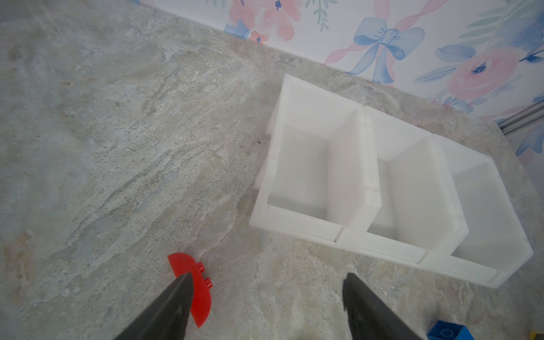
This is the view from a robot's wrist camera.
**Question:** From the camera, how far is the curved red lego at (x=200, y=282)? Give it in cm.
**Answer:** 17.6 centimeters

**Question:** From the camera, how far is point (x=311, y=24)? Give it in cm.
**Answer:** 39.1 centimeters

**Question:** From the camera, how far is point (x=335, y=100)? Give it in cm.
**Answer:** 26.2 centimeters

**Question:** From the camera, how far is point (x=401, y=298)? Give it in cm.
**Answer:** 25.8 centimeters

**Question:** From the camera, how far is point (x=71, y=320)? Give it in cm.
**Answer:** 16.6 centimeters

**Question:** From the camera, how far is point (x=454, y=38)? Give it in cm.
**Answer:** 40.2 centimeters

**Question:** In this picture, how far from the camera is point (x=207, y=33)? Give it in cm.
**Answer:** 36.4 centimeters

**Question:** Is point (x=484, y=278) less than 45 centimeters from the camera? Yes or no?
**Answer:** yes

